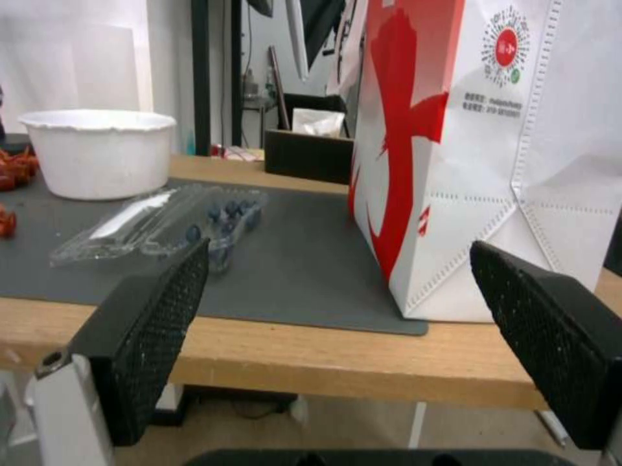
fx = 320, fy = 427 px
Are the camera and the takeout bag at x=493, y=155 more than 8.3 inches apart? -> Yes.
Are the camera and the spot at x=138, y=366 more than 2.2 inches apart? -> Yes.
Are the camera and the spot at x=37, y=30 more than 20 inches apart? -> Yes.
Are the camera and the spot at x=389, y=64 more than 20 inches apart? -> No.
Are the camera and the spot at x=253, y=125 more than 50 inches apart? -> Yes.
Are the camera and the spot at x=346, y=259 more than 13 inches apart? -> Yes.
